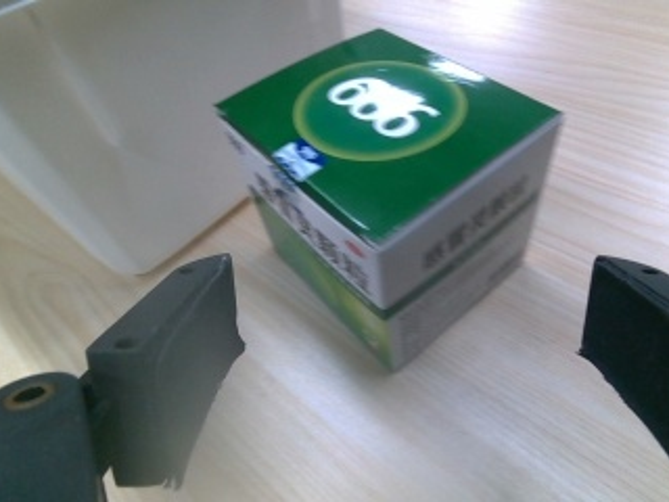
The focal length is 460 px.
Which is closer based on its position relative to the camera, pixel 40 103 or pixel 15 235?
pixel 40 103

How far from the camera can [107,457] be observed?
2.69 inches

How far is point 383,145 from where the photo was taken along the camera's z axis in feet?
0.429

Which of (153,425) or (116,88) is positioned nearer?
(153,425)

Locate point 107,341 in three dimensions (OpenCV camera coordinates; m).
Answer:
(-0.033, 0.013, 0.069)

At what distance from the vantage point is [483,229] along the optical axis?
5.55 inches

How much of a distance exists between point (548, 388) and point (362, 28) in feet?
0.956

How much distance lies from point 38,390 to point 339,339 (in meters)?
0.124

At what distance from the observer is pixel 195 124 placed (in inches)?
7.44

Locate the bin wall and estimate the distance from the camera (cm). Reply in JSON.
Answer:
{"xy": [136, 126], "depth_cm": 17.1}

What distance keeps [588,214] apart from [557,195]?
0.017 meters

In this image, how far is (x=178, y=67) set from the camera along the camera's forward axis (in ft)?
0.562

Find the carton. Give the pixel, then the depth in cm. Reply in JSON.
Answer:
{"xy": [394, 183], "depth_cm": 12.1}

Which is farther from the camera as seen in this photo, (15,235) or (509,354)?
(15,235)

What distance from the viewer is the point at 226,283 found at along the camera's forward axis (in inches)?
3.80

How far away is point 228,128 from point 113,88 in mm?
42

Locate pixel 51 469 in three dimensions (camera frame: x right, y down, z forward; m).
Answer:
(-0.030, 0.024, 0.051)

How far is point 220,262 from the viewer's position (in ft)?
0.315

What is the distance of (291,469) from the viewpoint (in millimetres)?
154
